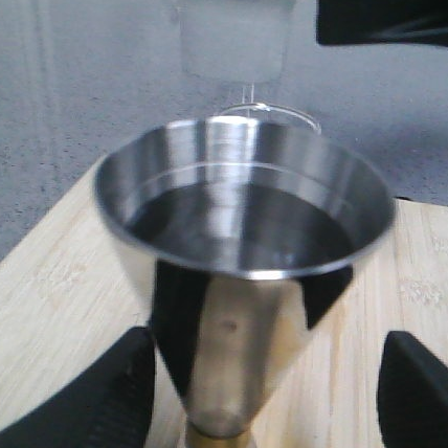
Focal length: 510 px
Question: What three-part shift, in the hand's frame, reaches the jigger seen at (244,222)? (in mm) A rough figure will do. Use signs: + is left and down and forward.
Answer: +5, -34, +2

